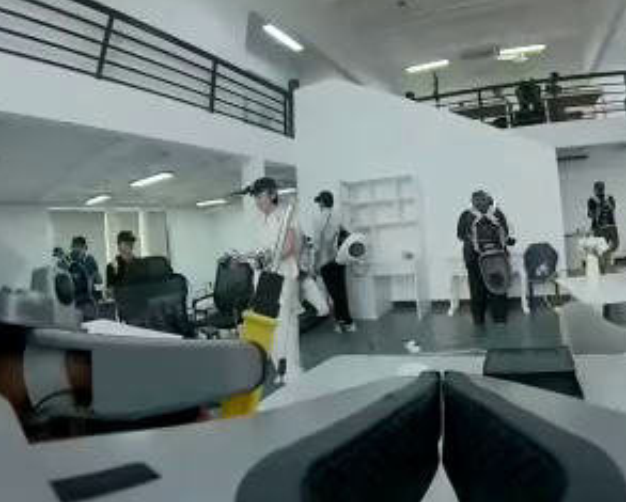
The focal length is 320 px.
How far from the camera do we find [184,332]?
2.455 meters

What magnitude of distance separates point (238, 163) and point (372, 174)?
6.659 ft

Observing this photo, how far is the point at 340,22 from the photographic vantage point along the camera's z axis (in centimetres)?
655.7

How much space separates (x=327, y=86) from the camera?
15.871ft

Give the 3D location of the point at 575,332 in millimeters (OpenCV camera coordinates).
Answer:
(1028, 374, 1008)

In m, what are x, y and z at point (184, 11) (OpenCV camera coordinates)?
(-2.051, -3.190, 4.047)

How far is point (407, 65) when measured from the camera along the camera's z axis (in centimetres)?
799.3

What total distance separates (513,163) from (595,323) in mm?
3133

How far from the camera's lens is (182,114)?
3.816 m

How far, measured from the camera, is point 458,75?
24.767ft

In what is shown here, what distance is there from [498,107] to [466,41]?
3334mm

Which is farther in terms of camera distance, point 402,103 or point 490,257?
point 402,103

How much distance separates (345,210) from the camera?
4689mm

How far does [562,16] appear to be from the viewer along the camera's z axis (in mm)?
4821

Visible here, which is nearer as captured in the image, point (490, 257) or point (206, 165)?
point (490, 257)

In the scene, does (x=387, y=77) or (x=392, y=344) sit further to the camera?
(x=387, y=77)

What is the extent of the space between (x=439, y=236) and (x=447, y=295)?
846 mm

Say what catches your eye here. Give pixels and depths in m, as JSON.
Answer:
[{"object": "dark container", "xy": [528, 362], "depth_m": 0.735}]
